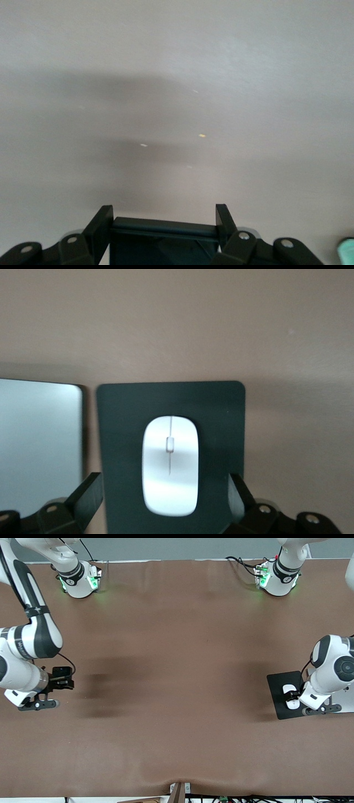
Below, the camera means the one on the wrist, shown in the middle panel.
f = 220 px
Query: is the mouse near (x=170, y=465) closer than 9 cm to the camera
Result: No.
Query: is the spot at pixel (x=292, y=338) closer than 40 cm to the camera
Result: Yes.
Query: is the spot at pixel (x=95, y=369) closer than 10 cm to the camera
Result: No.
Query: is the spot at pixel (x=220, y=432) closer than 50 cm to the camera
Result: Yes.
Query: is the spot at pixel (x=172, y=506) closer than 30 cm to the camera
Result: Yes.
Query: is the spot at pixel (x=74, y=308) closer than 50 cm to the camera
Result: Yes.
